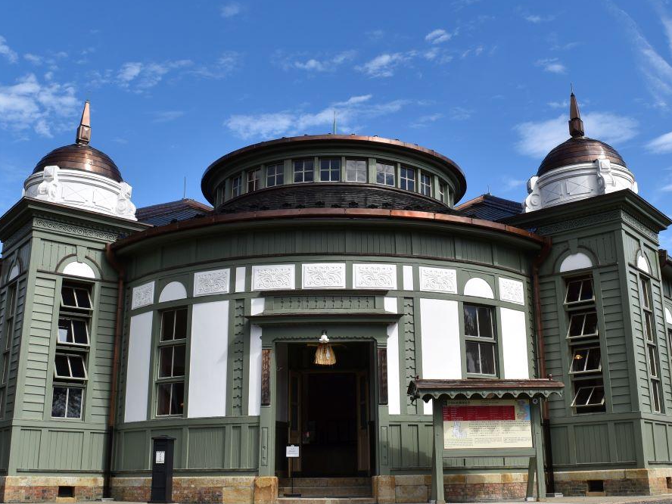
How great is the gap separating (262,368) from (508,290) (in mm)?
6839

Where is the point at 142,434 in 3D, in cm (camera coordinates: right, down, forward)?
(-489, 462, 2091)

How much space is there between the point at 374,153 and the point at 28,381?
11.2m

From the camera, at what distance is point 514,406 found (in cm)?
1819

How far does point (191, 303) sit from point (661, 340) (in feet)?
42.1

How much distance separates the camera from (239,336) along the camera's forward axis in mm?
19982

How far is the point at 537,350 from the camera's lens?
21592 mm

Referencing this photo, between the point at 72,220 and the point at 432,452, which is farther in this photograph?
the point at 72,220

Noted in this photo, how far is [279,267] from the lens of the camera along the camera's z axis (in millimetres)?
20272

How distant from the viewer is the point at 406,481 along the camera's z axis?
18.8 m

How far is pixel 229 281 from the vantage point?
20.5m

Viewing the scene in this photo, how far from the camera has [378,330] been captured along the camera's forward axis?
19.8m

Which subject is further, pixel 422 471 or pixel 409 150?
pixel 409 150

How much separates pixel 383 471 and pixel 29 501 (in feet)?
29.1

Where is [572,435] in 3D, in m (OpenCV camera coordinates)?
(5.91, 4.58, 20.40)

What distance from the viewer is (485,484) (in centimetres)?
1934

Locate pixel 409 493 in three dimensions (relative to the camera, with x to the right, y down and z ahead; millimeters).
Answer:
(1685, 5507, 18735)

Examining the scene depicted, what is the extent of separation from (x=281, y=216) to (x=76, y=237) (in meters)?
6.30

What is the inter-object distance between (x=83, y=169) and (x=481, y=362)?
12.5 meters

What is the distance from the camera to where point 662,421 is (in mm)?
20675
